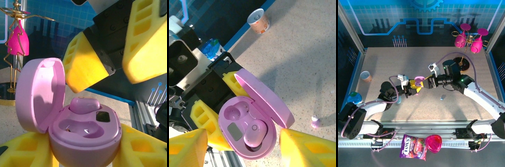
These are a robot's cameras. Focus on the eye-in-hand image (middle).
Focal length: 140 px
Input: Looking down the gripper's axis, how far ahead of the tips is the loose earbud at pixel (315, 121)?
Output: Roughly 16 centimeters.
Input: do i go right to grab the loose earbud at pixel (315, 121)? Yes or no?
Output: Yes.
